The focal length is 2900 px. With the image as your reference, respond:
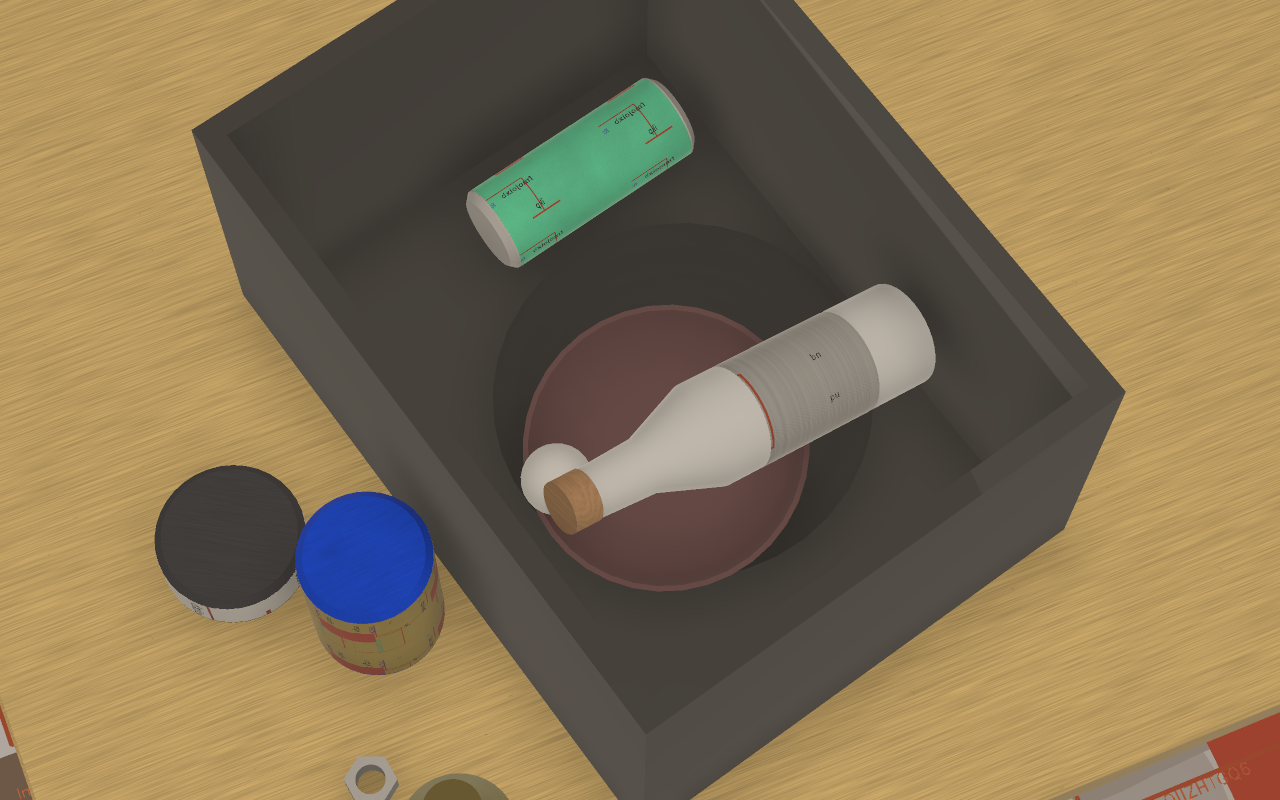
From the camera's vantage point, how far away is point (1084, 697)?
163.0cm

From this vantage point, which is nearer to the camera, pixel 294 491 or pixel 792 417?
pixel 792 417

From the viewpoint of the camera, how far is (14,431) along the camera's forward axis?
1684 mm

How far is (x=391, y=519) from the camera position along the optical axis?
155.0cm

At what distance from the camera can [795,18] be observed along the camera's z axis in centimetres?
153.5

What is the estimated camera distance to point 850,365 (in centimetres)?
155.4

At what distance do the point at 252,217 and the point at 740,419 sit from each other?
275mm

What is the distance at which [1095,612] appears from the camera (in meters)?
1.65

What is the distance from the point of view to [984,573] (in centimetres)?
161.9

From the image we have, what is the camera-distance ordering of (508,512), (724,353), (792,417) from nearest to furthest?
(508,512), (792,417), (724,353)

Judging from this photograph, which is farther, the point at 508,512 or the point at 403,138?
the point at 403,138

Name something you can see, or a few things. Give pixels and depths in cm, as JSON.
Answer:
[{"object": "can", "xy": [580, 172], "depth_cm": 168.5}, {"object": "nut", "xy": [366, 766], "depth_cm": 160.3}]

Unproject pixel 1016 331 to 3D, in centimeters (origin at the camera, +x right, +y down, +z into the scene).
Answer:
(19.5, -3.6, 150.4)

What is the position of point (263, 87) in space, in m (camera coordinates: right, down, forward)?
(-0.197, -0.164, 1.519)

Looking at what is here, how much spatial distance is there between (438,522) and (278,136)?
225mm

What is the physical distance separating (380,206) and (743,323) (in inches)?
8.82

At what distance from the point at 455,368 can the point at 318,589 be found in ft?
0.69

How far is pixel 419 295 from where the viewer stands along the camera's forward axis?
1712 millimetres
